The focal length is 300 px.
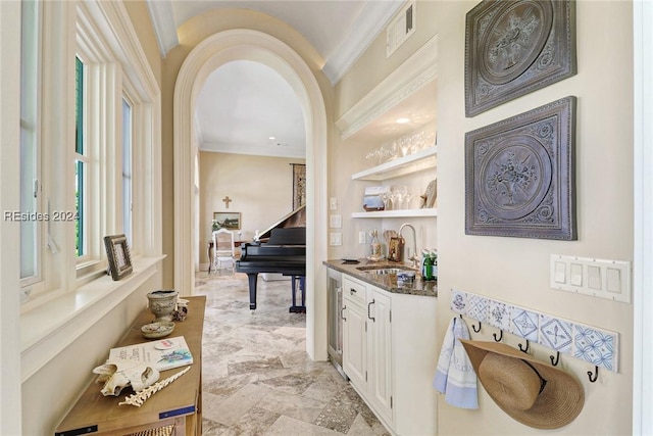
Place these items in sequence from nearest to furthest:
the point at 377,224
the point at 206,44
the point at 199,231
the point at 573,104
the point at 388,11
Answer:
the point at 573,104 < the point at 388,11 < the point at 206,44 < the point at 377,224 < the point at 199,231

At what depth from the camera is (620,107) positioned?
883mm

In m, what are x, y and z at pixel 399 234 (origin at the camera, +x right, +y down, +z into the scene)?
(0.67, 0.15, 2.79)

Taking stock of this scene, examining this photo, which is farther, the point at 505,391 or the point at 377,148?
the point at 377,148

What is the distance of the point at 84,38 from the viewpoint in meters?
1.33

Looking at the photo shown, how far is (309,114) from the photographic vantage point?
2.96 metres

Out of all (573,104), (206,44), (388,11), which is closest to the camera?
(573,104)

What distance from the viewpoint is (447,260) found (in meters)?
1.59

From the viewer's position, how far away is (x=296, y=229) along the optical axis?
5.10 metres

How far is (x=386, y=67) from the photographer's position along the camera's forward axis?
2.24 metres

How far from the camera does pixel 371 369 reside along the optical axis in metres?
2.08

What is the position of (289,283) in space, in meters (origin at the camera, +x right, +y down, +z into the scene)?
(-0.80, 1.40, 6.48)

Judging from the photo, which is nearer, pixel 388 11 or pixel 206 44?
pixel 388 11

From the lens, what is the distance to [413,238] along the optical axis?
8.64ft

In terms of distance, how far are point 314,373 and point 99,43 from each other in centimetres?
271

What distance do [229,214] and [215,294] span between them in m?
3.32

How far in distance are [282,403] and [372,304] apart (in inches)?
40.9

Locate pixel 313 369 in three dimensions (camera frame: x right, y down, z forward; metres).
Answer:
(-0.12, 1.38, 2.78)

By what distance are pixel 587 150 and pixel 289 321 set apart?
12.3 ft

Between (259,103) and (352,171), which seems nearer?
(352,171)

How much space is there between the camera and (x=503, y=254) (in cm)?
126

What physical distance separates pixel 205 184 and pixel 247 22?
20.0 ft

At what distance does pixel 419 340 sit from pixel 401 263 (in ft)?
3.25
